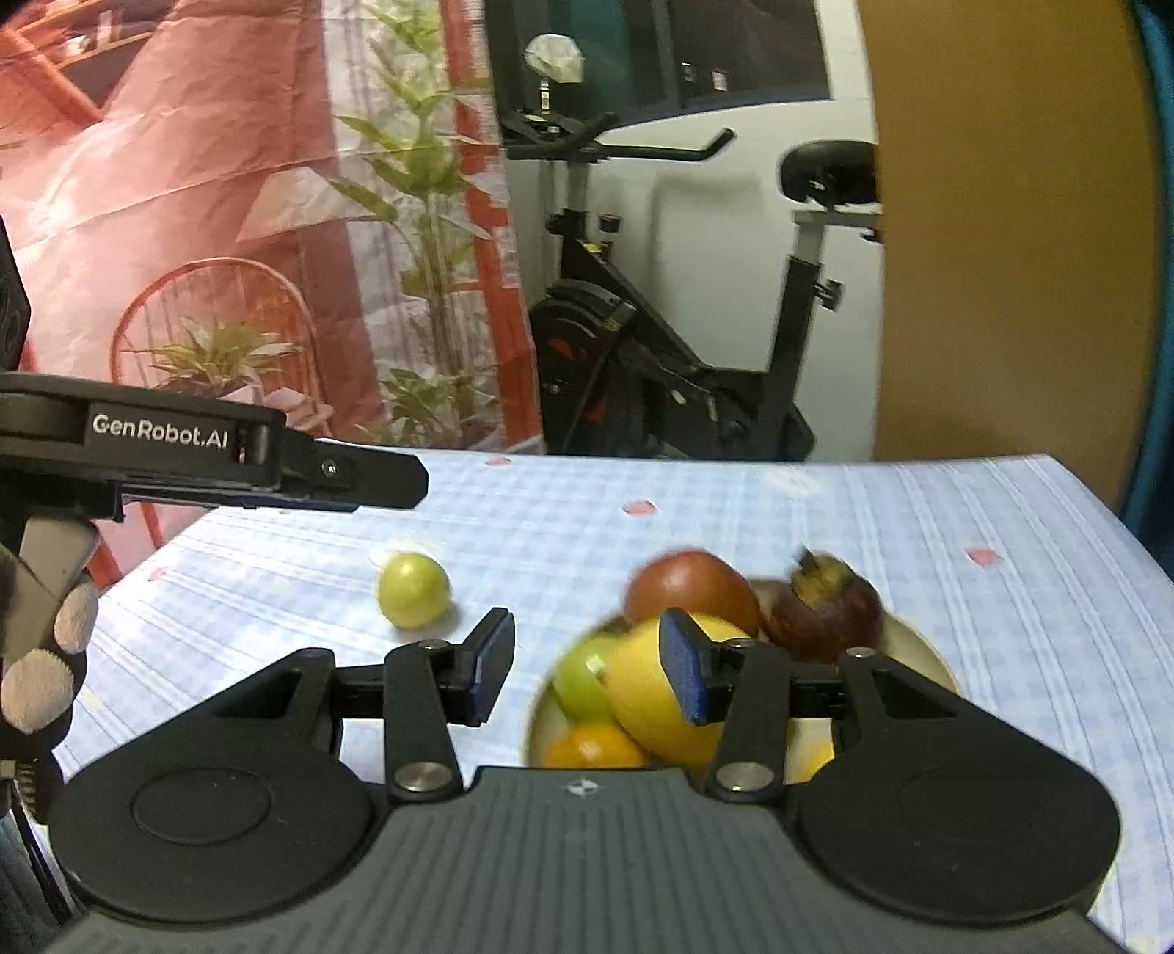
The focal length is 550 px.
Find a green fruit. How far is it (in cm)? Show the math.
Pixel: (413, 594)
Endpoints: (413, 552), (413, 627)
Apparent size = 627 - 552 = 75 px
Actual size: about 4.6 cm
Depth = focal length * actual size / apparent size = 550 * 4.6 / 75 = 33.7 cm
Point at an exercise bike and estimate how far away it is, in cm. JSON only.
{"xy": [621, 382], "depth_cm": 125.2}
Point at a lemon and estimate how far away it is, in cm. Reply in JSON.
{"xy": [642, 697], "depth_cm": 17.8}
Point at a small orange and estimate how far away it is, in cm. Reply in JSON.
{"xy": [593, 743], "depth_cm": 18.9}
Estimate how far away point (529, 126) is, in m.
1.083
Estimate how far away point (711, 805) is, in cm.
5.2
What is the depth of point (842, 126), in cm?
88.3
